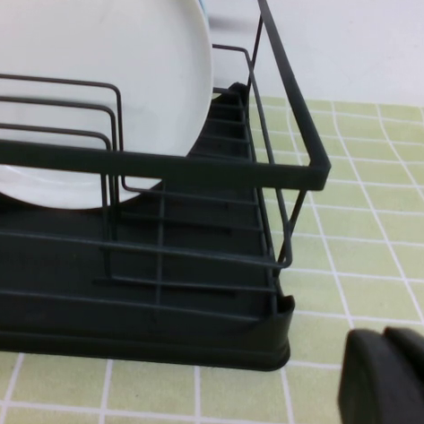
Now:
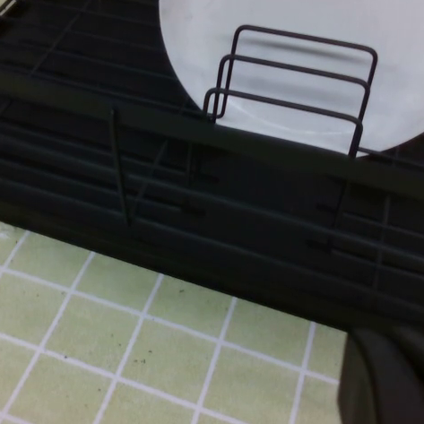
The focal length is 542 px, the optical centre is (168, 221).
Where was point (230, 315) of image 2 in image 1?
[17, 372]
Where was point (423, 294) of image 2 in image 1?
[208, 307]
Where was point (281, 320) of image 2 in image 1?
[74, 365]
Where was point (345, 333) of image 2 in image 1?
[144, 363]
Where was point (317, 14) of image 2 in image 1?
[63, 66]
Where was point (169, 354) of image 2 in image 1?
out of view
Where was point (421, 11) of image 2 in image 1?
[151, 53]
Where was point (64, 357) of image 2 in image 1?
out of view
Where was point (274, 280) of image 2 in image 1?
[61, 322]
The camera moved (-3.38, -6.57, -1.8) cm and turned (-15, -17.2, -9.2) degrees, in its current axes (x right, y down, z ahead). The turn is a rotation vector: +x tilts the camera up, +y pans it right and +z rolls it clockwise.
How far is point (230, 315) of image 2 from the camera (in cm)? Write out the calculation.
Same point in image 1: (17, 372)
Lens distortion: small
With the camera's turn undone = (17, 372) rotated by (15, 17.2, 9.2) degrees = (176, 212)
Parallax in y = 212 - 315 = -103 px
Pixels from centre = 212 - 221 = -9 px
Depth = (focal length · move down - pixels from centre · move ahead) / parallax = (542 · (-6.57) - (-9) · (-1.8)) / (-103) = (-3560.94 - 16.2) / (-103) = -3577.14 / (-103) = 34.7 cm
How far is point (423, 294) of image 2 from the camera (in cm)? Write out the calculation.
Same point in image 1: (208, 307)
Lens distortion: small
With the camera's turn undone = (208, 307) rotated by (15, 17.2, 9.2) degrees = (376, 184)
Parallax in y = 184 - 294 = -110 px
Pixels from centre = 184 - 221 = -37 px
Depth = (focal length · move down - pixels from centre · move ahead) / parallax = (542 · (-6.57) - (-37) · (-1.8)) / (-110) = (-3560.94 - 66.6) / (-110) = -3627.54 / (-110) = 33.0 cm
